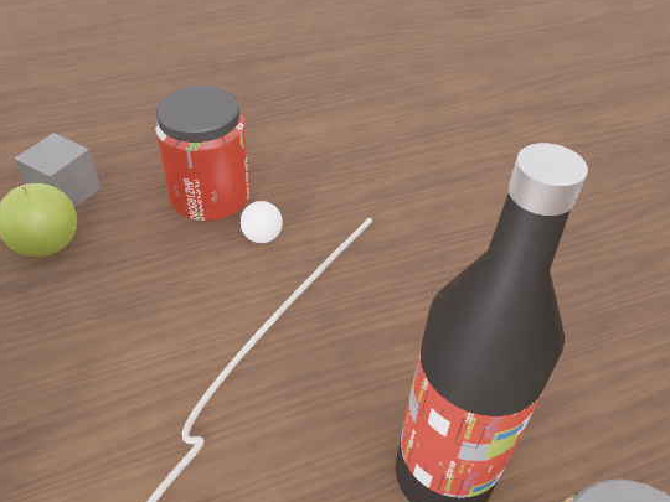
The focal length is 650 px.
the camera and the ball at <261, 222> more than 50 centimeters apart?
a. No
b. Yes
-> b.
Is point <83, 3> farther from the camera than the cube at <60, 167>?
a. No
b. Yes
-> b.
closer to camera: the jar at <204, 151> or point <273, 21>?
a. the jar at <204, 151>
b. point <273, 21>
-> a.
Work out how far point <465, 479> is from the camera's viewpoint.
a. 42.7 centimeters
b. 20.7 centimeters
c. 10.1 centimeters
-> a.
